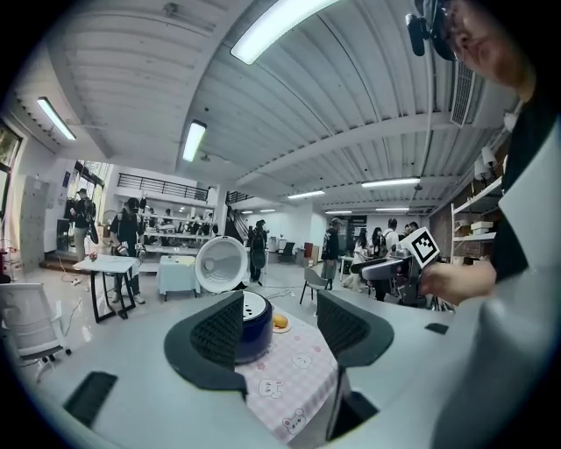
Between the surface at (363, 153) and the surface at (276, 259), the lens is nearest to the surface at (363, 153).
The nearer to the camera, of the surface at (378, 131) and the surface at (176, 245), is the surface at (378, 131).
Measured from the camera, the farther of the surface at (313, 182) and the surface at (320, 149) is the surface at (313, 182).
From the lens, the surface at (230, 253) is about 0.63 m away.
The surface at (313, 182) lies at a distance from the surface at (230, 253) of about 3.63 m.
Measured point to point, the surface at (276, 259) and the surface at (378, 131) are 5.01 m apart.
